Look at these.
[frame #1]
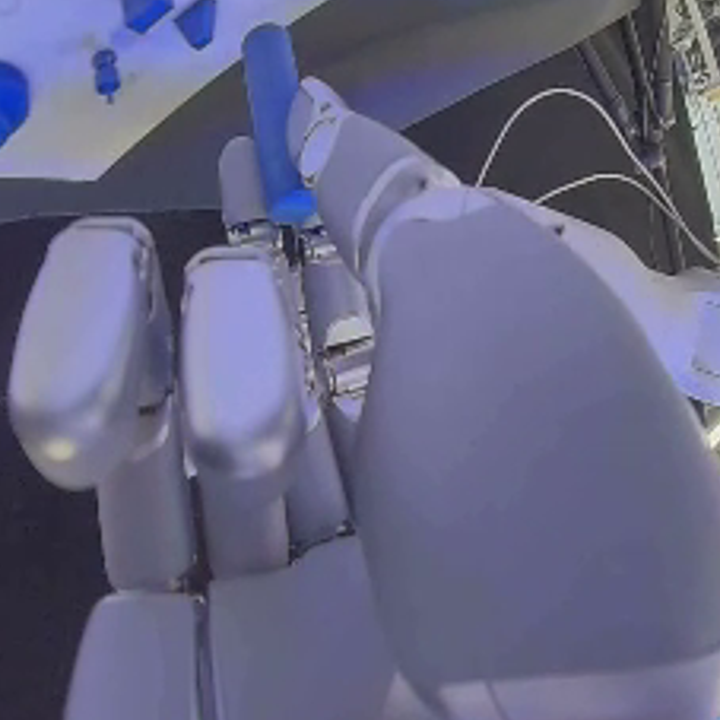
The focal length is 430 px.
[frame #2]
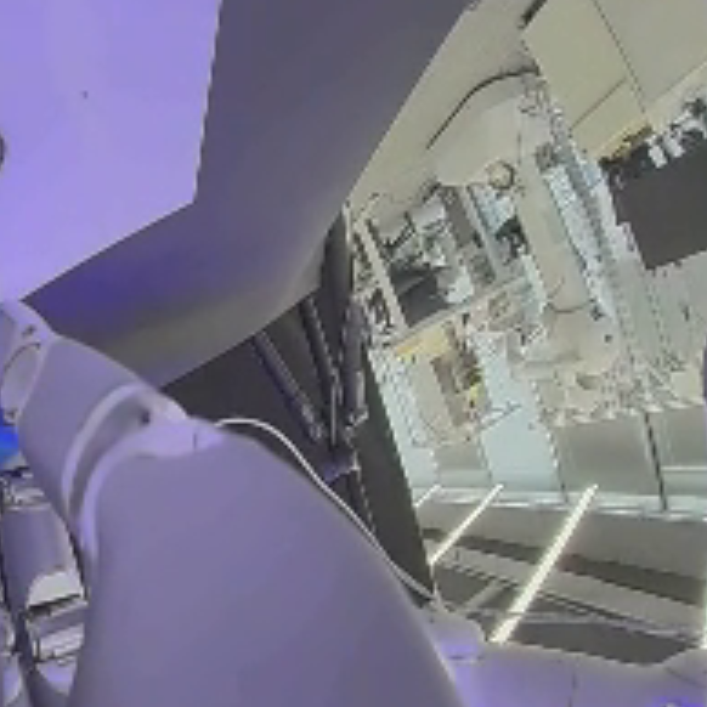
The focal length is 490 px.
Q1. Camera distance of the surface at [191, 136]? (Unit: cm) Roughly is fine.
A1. 19 cm, roughly.

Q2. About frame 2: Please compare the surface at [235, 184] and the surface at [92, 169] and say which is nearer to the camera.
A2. The surface at [92, 169] is closer to the camera.

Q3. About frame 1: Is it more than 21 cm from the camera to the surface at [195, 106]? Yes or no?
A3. Yes.

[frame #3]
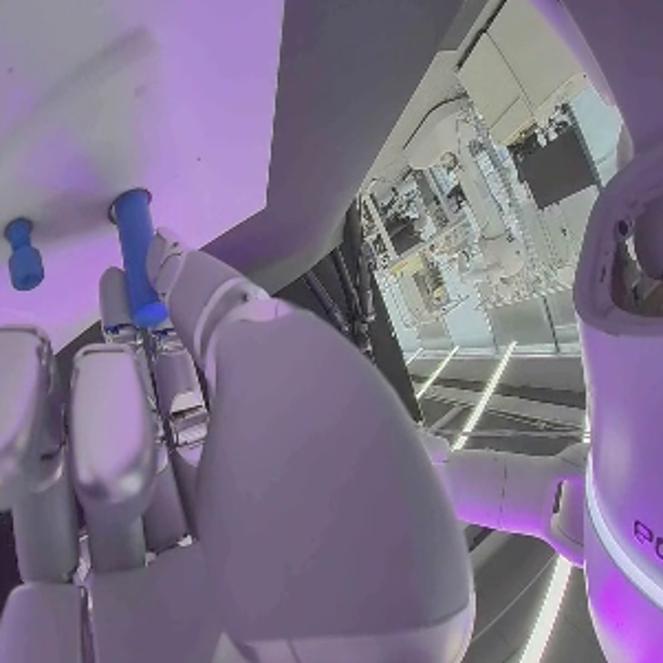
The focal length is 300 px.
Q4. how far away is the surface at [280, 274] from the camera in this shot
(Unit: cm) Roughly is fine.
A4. About 51 cm from the camera.

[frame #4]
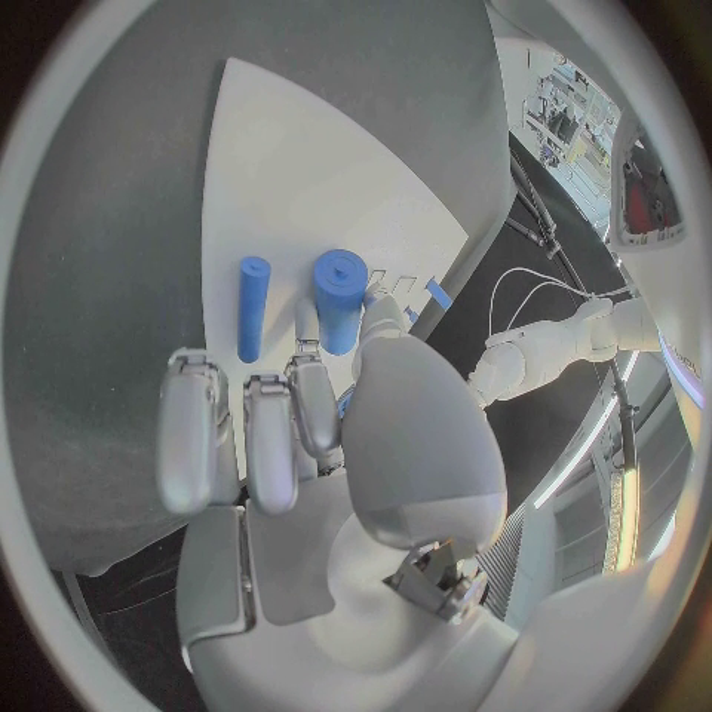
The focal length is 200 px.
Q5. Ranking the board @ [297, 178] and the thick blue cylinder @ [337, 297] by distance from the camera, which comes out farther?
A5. The thick blue cylinder, I'd say.

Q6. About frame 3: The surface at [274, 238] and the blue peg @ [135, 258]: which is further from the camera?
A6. It would be the surface at [274, 238].

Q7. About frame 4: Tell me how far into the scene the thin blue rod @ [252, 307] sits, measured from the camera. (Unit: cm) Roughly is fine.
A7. Somewhere near 9 cm.

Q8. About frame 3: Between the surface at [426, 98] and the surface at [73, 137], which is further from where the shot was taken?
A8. the surface at [426, 98]

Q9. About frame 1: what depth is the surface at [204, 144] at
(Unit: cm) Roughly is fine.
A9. It's 38 cm away.

